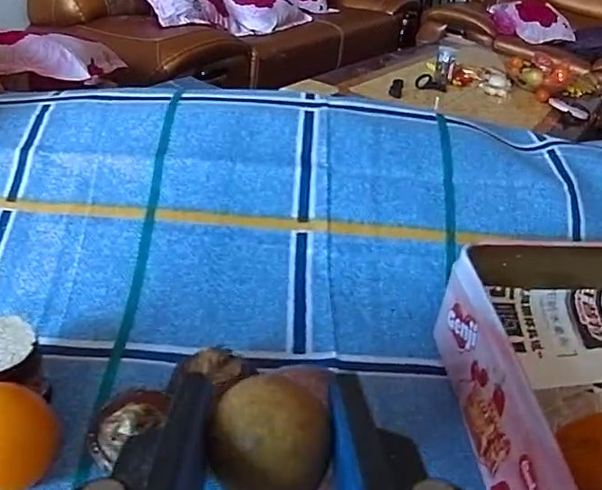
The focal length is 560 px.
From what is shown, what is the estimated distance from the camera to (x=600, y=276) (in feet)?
0.863

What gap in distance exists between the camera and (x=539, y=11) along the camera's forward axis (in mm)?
2954

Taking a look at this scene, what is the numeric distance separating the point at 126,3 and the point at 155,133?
206.0 cm

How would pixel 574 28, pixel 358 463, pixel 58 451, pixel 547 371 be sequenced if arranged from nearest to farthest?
pixel 358 463
pixel 58 451
pixel 547 371
pixel 574 28

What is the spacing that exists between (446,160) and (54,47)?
121.4cm

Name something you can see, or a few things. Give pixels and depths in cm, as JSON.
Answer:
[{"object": "brown-green round fruit", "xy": [272, 442], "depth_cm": 9.9}, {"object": "pink box", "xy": [492, 402], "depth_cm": 18.6}]

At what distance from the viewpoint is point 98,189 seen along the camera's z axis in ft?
0.902

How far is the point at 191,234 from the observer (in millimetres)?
271

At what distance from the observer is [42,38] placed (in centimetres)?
120.7

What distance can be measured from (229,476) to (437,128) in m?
0.257

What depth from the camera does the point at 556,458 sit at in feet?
0.469

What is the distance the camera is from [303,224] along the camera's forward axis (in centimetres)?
28.1

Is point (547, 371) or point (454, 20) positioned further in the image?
point (454, 20)

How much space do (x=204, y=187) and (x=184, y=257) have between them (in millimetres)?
40

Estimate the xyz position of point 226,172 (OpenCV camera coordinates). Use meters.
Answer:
(-0.039, -0.038, 0.285)

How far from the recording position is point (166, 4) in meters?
1.959

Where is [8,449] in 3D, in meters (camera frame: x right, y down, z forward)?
(-0.093, 0.066, 0.150)

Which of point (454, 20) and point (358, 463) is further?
point (454, 20)
